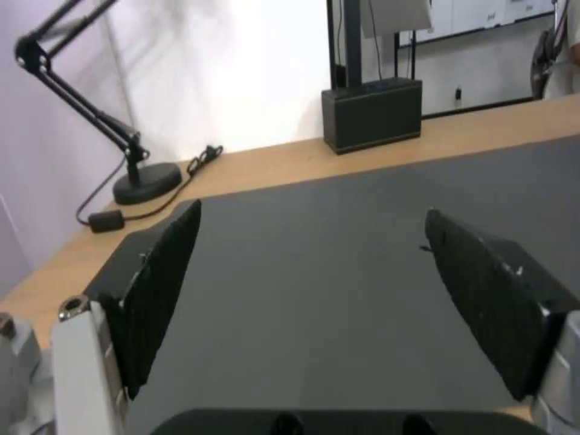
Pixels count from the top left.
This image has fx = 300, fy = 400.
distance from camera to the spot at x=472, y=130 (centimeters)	65
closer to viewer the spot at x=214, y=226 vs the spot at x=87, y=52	spot at x=214, y=226
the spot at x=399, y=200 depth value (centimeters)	45
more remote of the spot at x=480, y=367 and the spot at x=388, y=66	spot at x=388, y=66
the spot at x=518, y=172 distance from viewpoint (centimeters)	46
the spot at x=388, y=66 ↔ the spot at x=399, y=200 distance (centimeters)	275
